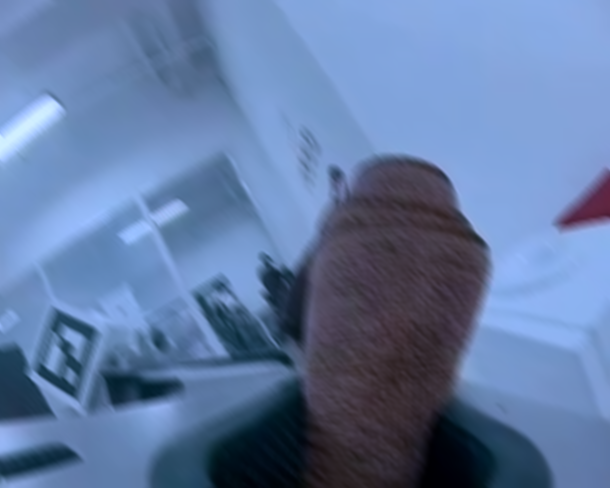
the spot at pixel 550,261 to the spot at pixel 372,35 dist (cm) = 76
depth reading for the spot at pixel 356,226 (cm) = 8
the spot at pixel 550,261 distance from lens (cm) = 35
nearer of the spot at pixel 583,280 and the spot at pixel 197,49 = spot at pixel 583,280
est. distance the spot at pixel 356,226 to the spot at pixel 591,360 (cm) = 33
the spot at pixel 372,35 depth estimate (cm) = 72
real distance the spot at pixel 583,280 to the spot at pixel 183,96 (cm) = 320
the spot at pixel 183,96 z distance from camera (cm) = 264
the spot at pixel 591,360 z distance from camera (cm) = 21
